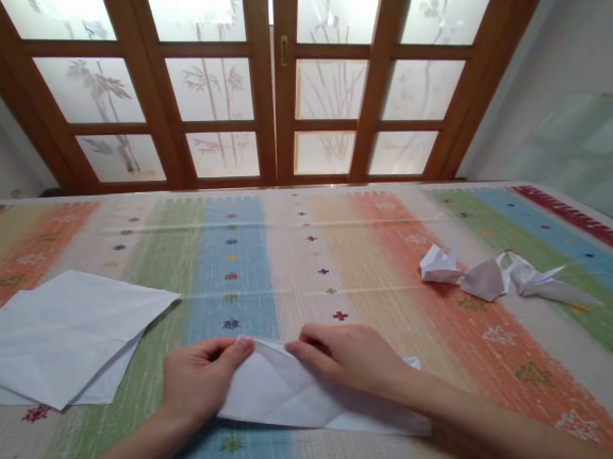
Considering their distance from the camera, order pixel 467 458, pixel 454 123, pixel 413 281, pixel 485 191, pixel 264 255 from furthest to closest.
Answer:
pixel 454 123 > pixel 485 191 > pixel 264 255 > pixel 413 281 > pixel 467 458

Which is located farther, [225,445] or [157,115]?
[157,115]

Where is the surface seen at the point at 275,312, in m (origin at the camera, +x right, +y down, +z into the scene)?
(-0.043, 0.151, 0.436)

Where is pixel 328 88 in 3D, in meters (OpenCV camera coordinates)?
(0.113, -0.977, 2.025)

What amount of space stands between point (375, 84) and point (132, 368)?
215.2cm

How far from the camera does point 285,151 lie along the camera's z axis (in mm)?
2267

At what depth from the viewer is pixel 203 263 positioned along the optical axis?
538mm

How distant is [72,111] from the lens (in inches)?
73.44

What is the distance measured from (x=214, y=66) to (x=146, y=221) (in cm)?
159.2

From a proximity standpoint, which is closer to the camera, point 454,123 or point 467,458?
point 467,458

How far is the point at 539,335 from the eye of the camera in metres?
0.418

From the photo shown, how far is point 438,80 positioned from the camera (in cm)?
205.9

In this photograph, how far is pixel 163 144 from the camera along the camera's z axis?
207.3 centimetres

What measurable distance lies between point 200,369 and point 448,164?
251.5 centimetres

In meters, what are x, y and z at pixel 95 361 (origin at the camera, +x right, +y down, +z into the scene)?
(-0.241, 0.196, 0.337)

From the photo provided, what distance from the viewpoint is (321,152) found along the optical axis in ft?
7.578

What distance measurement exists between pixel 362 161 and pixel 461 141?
63.0 centimetres

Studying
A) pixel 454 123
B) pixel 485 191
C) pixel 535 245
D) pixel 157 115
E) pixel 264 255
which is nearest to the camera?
pixel 264 255

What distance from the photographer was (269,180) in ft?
7.779

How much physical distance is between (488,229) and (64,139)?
227.5 cm

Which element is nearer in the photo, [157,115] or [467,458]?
[467,458]

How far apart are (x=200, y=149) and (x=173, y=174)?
29.6 centimetres

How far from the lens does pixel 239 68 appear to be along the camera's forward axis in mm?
1916
